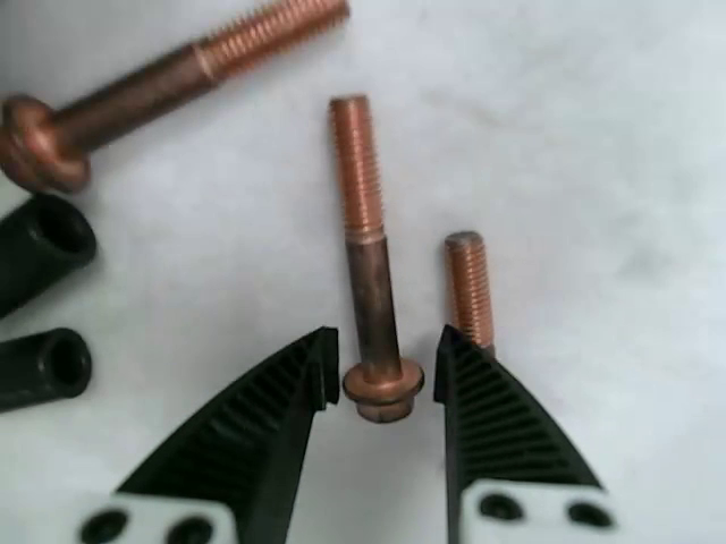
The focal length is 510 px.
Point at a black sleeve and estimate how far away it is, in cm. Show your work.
Pixel: (40, 244)
Edges: (8, 214), (53, 284)
Size in pixels = √((53 − 8)² + (284 − 214)²) = 83 px
True size ≈ 1.8 cm
Depth = focal length × true size / size in pixels = 510 × 1.8 / 83 = 11.1 cm
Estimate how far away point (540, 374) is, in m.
0.144
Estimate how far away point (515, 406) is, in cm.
10.2
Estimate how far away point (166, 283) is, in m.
0.134
